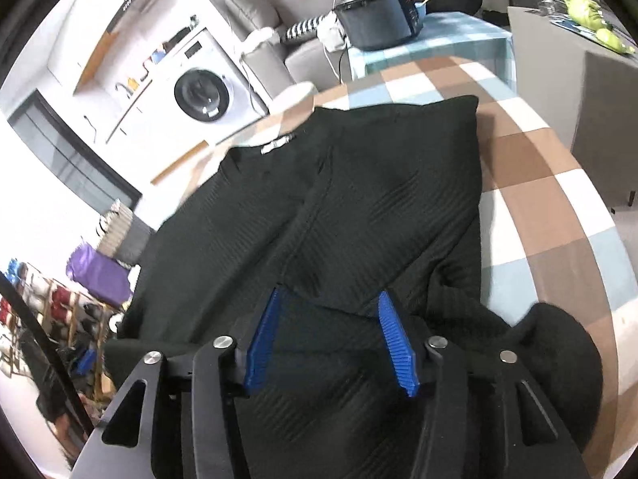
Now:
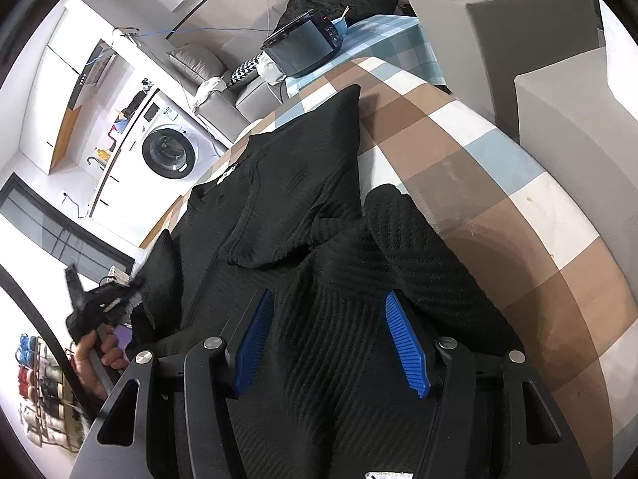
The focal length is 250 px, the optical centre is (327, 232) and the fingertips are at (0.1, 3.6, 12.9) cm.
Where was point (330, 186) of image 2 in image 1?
[452, 237]
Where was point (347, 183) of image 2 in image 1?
[473, 240]
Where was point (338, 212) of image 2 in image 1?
[456, 275]
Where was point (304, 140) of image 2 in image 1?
[402, 145]
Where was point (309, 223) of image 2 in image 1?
[425, 287]
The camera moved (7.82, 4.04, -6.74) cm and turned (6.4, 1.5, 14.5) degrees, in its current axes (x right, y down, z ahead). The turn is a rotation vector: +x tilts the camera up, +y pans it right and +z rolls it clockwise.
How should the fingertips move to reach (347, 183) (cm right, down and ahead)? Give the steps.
Match in image 1: (473, 240)
Lens distortion: too large to triangulate
Estimated depth ≈ 21.7 cm
Right of the camera = (x - centre x) · depth / focal length = (347 - 327) · 21.7 / 250 = 1.7 cm
Down from the camera = (y - centre y) · depth / focal length = (183 - 232) · 21.7 / 250 = -4.3 cm
Offset = (right, down, depth) - fingertips = (1.7, -4.3, 21.7) - (0.1, 3.6, 12.9) = (1.6, -7.9, 8.8) cm
Between the fingers? no
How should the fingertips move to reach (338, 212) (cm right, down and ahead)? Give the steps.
Match in image 1: (456, 275)
Lens distortion: too large to triangulate
Estimated depth ≈ 20.3 cm
Right of the camera = (x - centre x) · depth / focal length = (338 - 327) · 20.3 / 250 = 0.9 cm
Down from the camera = (y - centre y) · depth / focal length = (212 - 232) · 20.3 / 250 = -1.6 cm
Offset = (right, down, depth) - fingertips = (0.9, -1.6, 20.3) - (0.1, 3.6, 12.9) = (0.8, -5.2, 7.4) cm
Between the fingers? no
